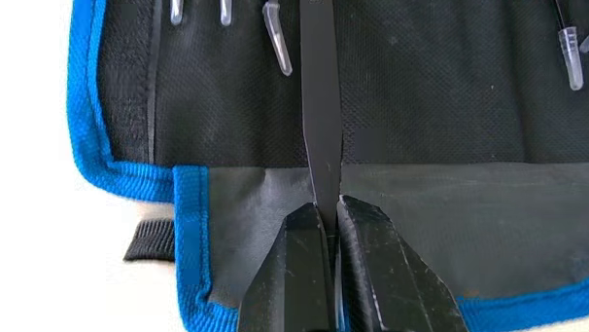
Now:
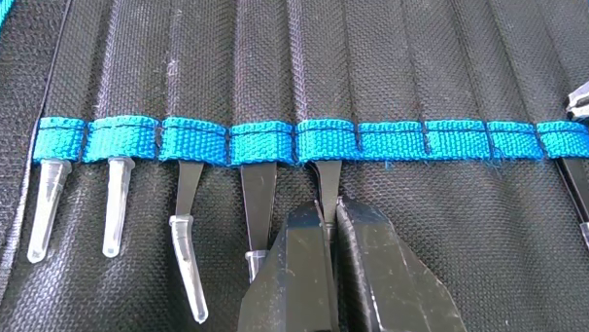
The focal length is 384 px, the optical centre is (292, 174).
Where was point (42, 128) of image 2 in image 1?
out of view
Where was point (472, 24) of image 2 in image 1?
out of view
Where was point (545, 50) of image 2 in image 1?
out of view
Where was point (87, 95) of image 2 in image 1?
out of view
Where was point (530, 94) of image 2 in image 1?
out of view
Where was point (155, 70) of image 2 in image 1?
out of view
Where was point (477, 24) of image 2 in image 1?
out of view
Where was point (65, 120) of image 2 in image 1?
out of view
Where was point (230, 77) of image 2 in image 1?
out of view
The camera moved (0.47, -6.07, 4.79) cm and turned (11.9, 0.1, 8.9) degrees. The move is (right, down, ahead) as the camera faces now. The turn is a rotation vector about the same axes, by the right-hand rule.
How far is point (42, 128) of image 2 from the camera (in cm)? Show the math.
Match in image 1: out of view, so can't triangulate
Depth: about 10.0 cm
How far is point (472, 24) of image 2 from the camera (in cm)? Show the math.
Match in image 1: out of view, so can't triangulate
Depth: about 13.6 cm
